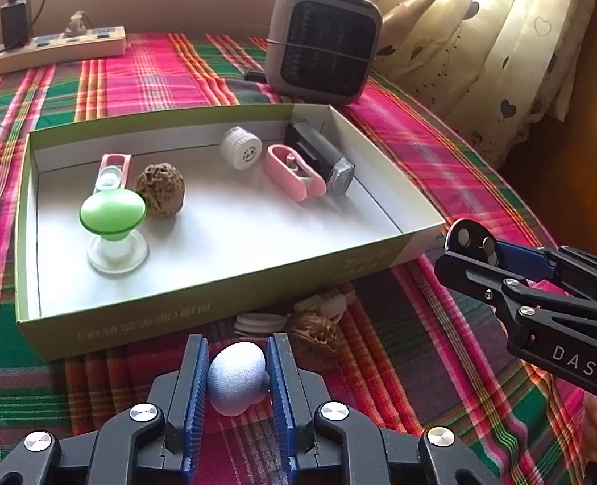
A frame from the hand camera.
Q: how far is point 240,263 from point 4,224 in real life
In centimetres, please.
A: 15.0 cm
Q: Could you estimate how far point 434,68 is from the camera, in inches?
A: 28.3 in
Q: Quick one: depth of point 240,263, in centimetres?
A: 19.1 cm
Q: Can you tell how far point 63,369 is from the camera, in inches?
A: 4.8 in
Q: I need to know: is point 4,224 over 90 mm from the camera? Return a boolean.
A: True
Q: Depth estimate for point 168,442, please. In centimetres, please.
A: 6.7 cm
